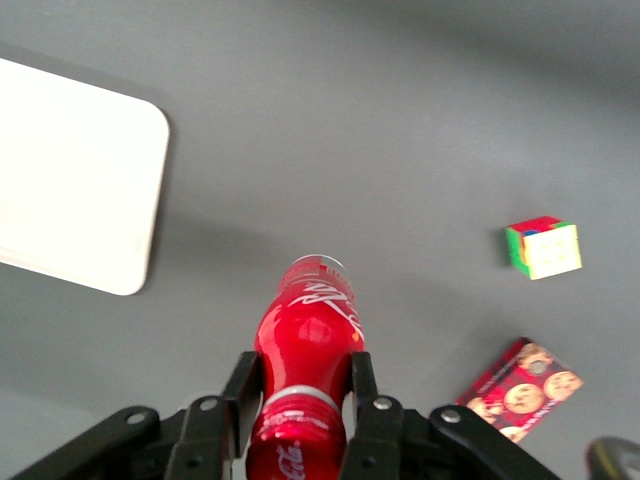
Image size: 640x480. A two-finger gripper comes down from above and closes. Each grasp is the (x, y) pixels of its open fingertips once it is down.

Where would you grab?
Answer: [[520, 275], [558, 214]]

